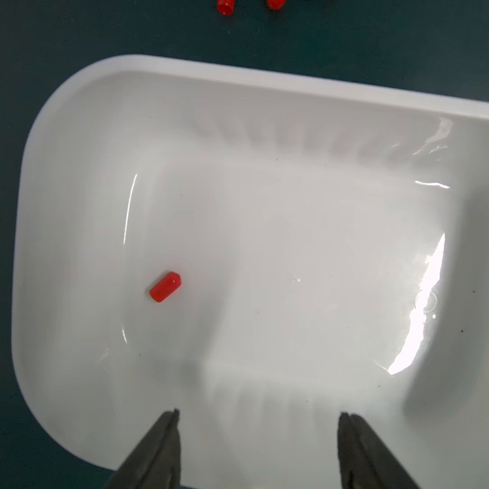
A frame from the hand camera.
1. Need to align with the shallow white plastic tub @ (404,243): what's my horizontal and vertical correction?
8.2 centimetres right, 1.8 centimetres up
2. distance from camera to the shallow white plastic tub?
17.6 centimetres
